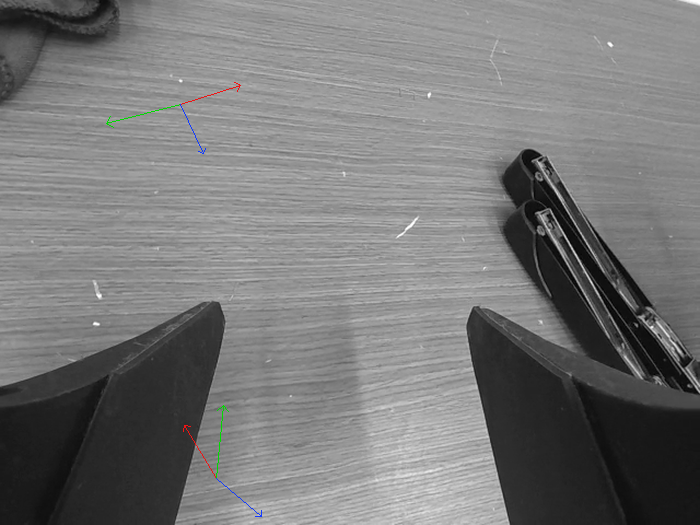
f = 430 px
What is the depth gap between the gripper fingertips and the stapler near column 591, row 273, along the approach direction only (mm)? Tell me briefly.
About 106 millimeters.
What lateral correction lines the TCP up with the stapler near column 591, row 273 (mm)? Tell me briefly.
About 173 millimeters right.
